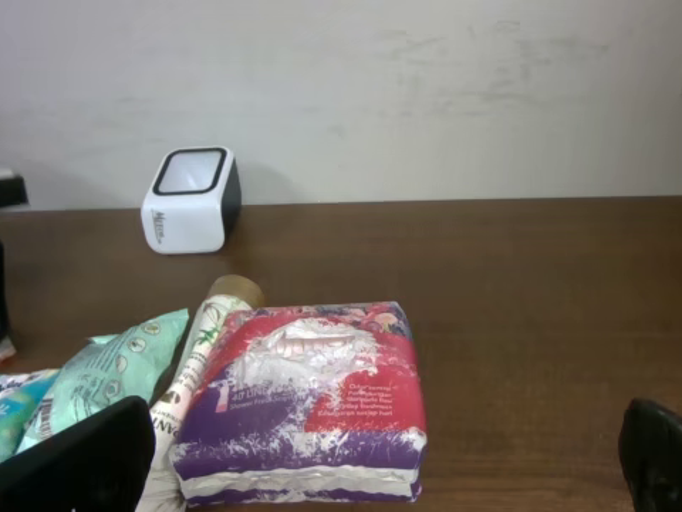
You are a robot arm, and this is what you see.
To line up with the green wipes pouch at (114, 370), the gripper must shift left.
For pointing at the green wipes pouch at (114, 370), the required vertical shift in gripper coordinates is down.
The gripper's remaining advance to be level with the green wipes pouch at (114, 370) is 16.4 centimeters.
